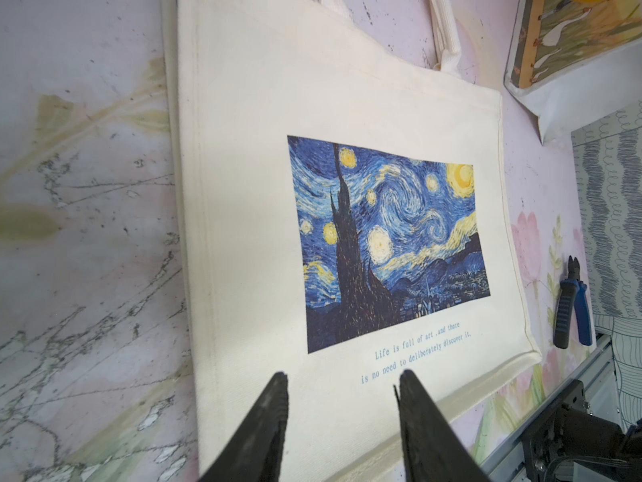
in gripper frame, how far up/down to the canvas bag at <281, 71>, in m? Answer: 0.098 m up.
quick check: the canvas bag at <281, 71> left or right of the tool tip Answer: Left.
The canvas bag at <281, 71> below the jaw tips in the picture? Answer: No.
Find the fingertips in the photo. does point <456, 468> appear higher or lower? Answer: Lower.
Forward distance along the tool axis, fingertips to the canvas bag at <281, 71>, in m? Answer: 0.162 m.
